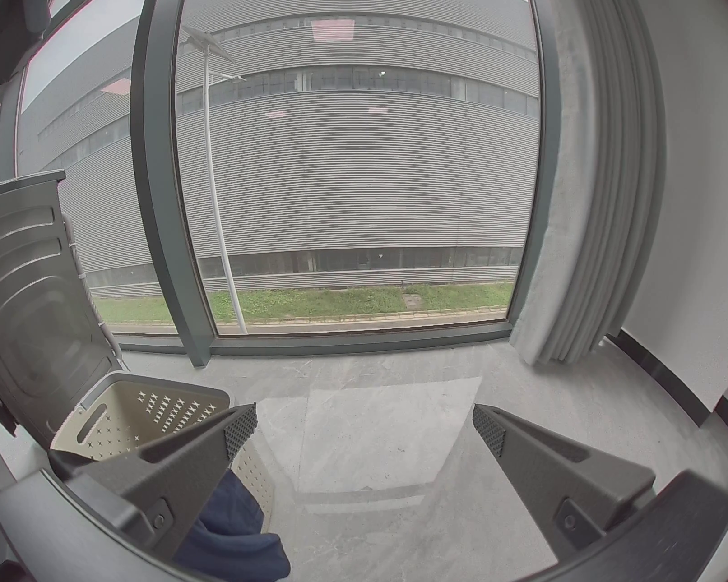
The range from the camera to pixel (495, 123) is 69.6 centimetres.
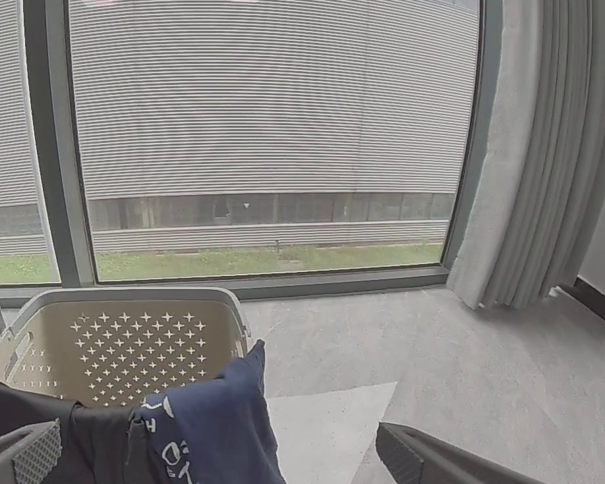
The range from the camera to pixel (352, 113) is 113.8 centimetres.
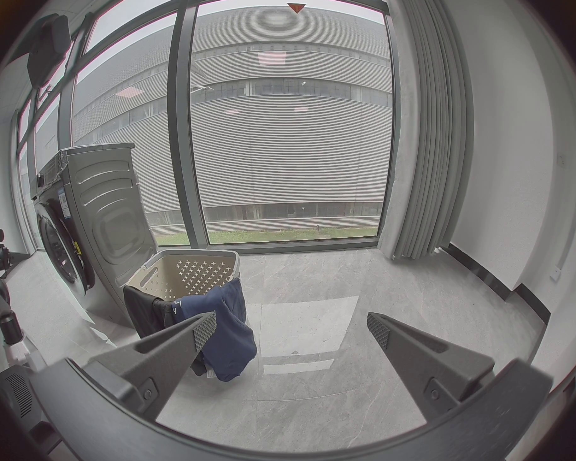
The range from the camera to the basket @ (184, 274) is 63.2 centimetres.
